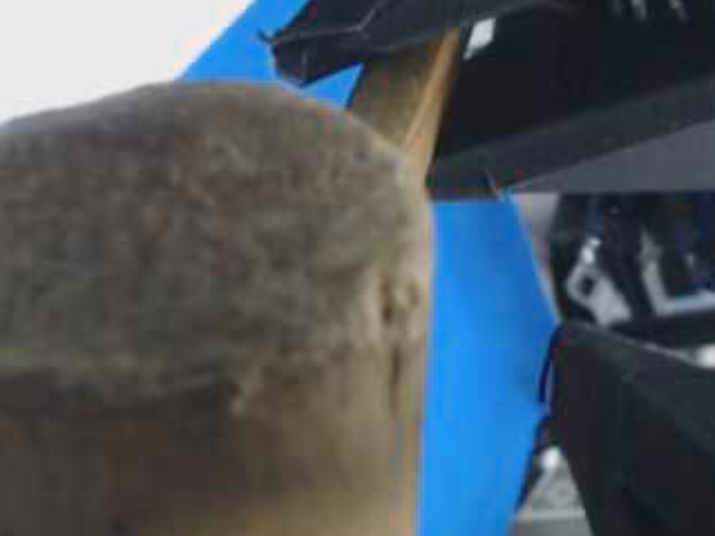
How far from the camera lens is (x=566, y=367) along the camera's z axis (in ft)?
0.52

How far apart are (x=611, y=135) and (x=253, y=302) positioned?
15.5cm

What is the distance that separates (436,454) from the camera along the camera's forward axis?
655 millimetres

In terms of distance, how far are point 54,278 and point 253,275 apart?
0.50 inches

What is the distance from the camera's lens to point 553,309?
76.0 centimetres

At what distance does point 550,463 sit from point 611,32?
0.56 meters

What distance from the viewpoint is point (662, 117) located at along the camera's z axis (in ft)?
0.77

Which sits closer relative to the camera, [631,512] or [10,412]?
[10,412]

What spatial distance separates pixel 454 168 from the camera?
0.758 feet

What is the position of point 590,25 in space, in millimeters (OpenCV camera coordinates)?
(42, -43, 257)

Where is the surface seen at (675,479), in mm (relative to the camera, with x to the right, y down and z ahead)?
(27, 18, 123)

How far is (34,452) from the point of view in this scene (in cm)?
8.6

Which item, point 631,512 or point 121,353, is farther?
point 631,512

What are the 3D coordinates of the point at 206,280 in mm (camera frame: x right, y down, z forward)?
(-10, 1, 90)

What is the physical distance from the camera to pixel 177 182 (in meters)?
0.10

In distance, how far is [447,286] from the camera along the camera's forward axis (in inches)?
27.27

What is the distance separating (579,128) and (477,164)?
0.058 ft

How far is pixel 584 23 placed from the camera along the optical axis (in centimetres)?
25.8

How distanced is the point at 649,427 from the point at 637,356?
18 mm
